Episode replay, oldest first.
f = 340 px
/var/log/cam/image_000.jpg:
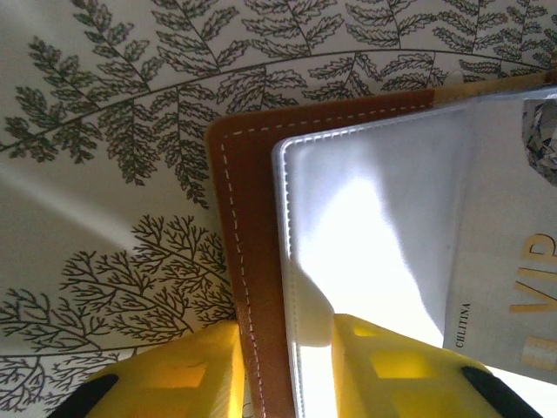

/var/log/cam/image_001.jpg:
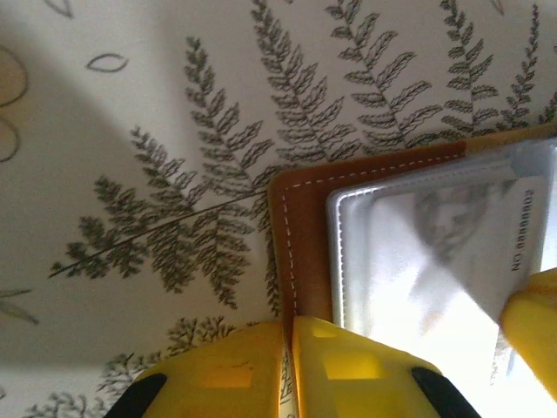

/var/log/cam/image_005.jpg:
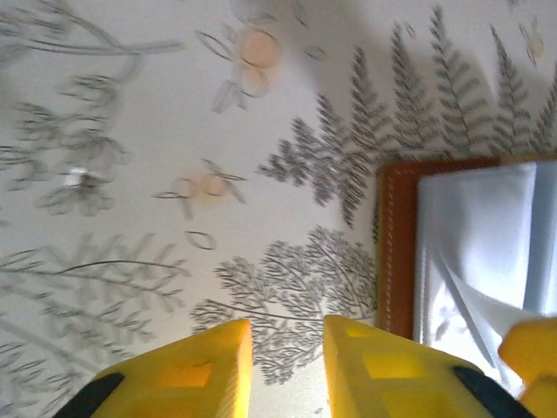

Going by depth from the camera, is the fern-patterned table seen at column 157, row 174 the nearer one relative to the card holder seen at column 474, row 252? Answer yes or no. Yes.
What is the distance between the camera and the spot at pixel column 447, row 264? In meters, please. The camera is 0.132 m from the spot at pixel column 447, row 264.
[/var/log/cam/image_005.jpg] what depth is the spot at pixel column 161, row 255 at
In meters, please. I'd say 0.102 m.
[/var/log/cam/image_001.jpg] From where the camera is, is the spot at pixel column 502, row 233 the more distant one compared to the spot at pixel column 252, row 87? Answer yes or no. Yes.
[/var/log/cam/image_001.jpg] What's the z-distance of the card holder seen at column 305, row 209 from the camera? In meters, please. The depth is 0.084 m.
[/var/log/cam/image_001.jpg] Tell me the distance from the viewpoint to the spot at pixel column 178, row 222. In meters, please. The spot at pixel column 178, row 222 sits about 0.075 m away.
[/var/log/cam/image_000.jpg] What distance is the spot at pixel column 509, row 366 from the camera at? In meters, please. 0.109 m.
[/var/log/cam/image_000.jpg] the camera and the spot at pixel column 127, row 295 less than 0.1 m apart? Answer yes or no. Yes.
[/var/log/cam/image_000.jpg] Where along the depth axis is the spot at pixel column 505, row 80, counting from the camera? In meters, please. That's 0.100 m.
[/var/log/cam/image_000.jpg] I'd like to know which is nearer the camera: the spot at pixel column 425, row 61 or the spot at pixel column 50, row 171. The spot at pixel column 50, row 171, by the look of it.
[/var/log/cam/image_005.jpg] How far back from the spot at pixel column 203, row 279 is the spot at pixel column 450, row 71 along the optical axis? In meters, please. 0.023 m.
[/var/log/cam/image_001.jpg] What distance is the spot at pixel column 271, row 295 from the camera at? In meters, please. 0.090 m.
